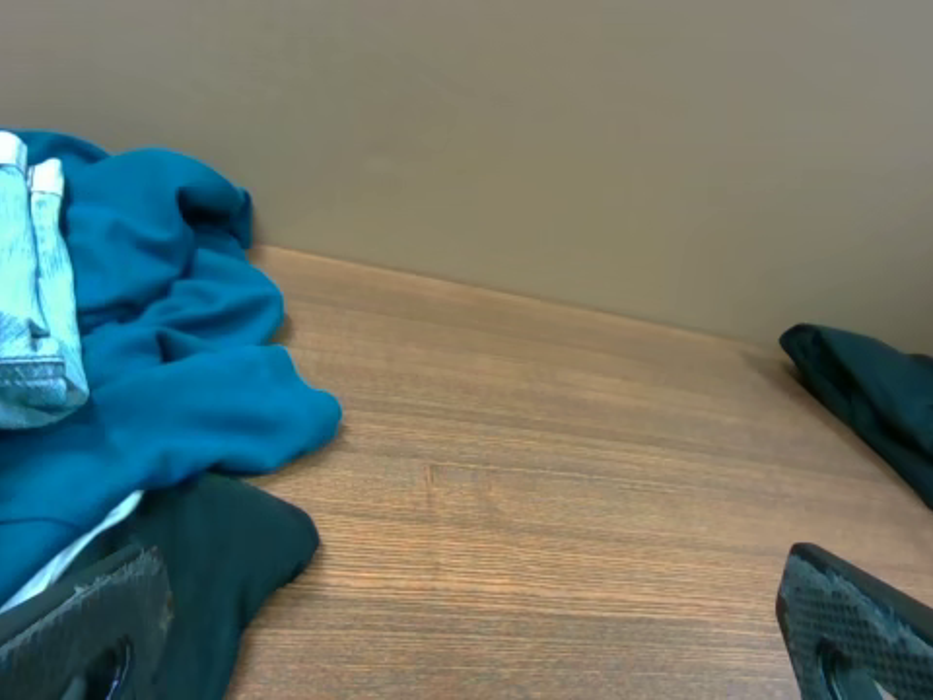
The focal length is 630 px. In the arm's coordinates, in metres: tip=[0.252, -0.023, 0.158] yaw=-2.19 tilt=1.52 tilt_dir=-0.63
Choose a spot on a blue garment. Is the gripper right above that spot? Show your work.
Blue garment: at (168, 370)
Going straight down, the gripper lands: below the picture
Offset right in the picture ≈ -0.135 m
Offset up in the picture ≈ 0.223 m
Picture right, in the arm's axes = (cos(yaw), sin(yaw)) = (cos(-2.19), sin(-2.19)) = (-0.580, -0.814)
Picture up, in the arm's axes = (-sin(yaw), cos(yaw)) = (0.814, -0.580)
Move = offset right × picture right + offset up × picture up = -0.135 × (-0.580, -0.814) + 0.223 × (0.814, -0.580) = (0.260, -0.019) m
Target = tip + move = (0.252, -0.023) + (0.260, -0.019) = (0.512, -0.042) m
Distance to move = √(0.260² + (-0.019)²) = 0.261 m
Lined up (within 0.02 m)? 0.261 ≥ 0.02, so no
